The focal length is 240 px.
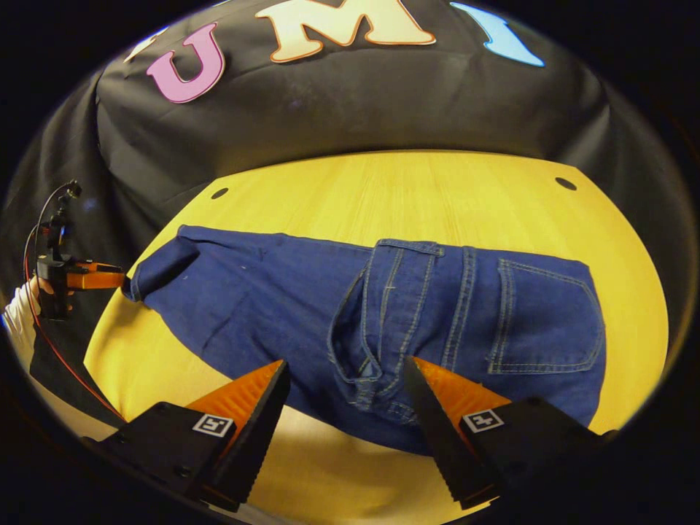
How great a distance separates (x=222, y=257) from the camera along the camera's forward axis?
31.0cm

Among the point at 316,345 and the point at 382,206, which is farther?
the point at 382,206

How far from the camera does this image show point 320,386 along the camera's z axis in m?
0.158

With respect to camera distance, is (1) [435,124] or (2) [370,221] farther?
(1) [435,124]

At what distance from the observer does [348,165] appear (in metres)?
0.508

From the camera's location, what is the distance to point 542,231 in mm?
256

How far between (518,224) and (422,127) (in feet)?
1.239

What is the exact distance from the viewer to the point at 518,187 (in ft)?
1.146

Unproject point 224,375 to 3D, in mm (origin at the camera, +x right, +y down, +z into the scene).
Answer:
(-122, 124, 179)

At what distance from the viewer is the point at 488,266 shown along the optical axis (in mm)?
192

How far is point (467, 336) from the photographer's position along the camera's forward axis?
0.504ft

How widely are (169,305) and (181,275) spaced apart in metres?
0.070

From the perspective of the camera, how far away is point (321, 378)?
164 millimetres

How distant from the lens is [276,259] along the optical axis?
11.01 inches

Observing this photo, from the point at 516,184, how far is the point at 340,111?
0.446 m

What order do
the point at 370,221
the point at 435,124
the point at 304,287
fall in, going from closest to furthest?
the point at 304,287, the point at 370,221, the point at 435,124

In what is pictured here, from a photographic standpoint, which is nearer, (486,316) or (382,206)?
(486,316)

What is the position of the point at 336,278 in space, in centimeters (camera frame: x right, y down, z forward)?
(-1.4, 1.8, 23.7)

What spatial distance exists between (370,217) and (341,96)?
0.398 metres

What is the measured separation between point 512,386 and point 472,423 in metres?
0.103

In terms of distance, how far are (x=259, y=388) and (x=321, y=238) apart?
249mm

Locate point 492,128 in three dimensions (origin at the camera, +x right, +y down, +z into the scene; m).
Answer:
(0.360, -0.386, 0.415)

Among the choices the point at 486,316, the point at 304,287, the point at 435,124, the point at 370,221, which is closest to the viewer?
the point at 486,316
